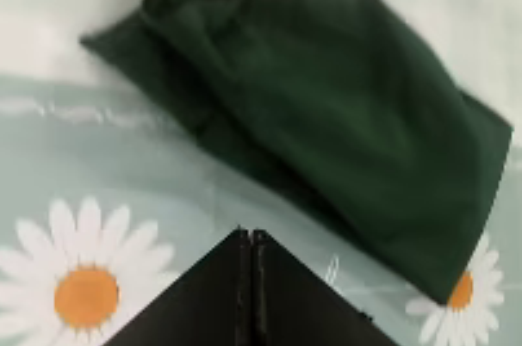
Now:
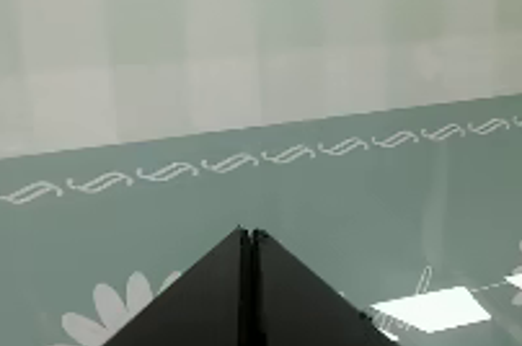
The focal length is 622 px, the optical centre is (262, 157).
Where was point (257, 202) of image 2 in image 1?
[199, 166]
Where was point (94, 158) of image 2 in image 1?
[74, 93]
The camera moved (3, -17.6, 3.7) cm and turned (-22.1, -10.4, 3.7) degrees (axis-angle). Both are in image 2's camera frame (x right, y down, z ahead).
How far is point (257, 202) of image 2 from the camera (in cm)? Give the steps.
Same point in image 1: (199, 166)
Lens distortion: small
Without the rotation = (199, 166) rotated by (22.1, 10.4, -3.7) degrees = (306, -85)
Disparity in y = -85 - 202 = -287 px
Pixels from centre = -85 - 157 = -242 px
Depth = (focal length · move down - pixels from centre · move ahead) / disparity = (622 · (-17.6) - (-242) · 3.7) / (-287) = (-10947.2 - (-895.4)) / (-287) = -10051.8 / (-287) = 35.0 cm
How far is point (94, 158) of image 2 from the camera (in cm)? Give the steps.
Same point in image 1: (74, 93)
Lens distortion: small
Without the rotation = (74, 93) rotated by (22.1, 10.4, -3.7) degrees = (166, -155)
Disparity in y = -155 - 158 = -313 px
Pixels from centre = -155 - 157 = -312 px
Depth = (focal length · move down - pixels from centre · move ahead) / disparity = (622 · (-17.6) - (-312) · 3.7) / (-313) = (-10947.2 - (-1154.4)) / (-313) = -9792.8 / (-313) = 31.3 cm
